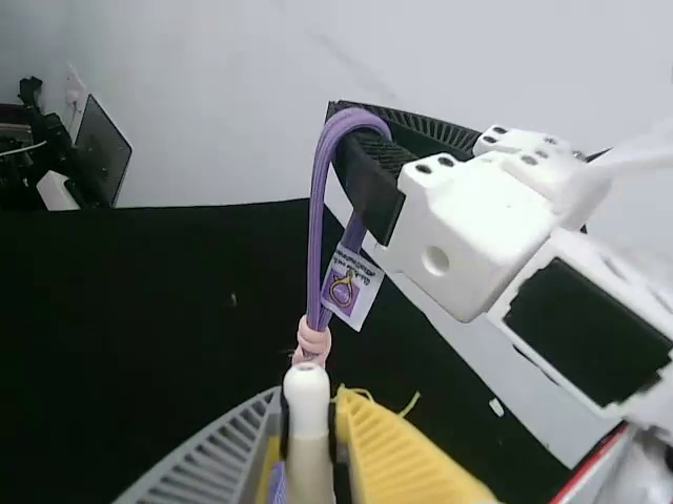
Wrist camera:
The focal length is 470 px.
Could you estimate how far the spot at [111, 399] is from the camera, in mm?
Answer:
425 mm
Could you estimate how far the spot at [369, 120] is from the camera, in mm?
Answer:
217 mm
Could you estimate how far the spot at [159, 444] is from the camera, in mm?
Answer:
413 mm
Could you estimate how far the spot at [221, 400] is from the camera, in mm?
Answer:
467 mm
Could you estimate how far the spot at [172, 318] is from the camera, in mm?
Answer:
511 mm
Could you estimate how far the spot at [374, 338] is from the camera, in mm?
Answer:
611 mm
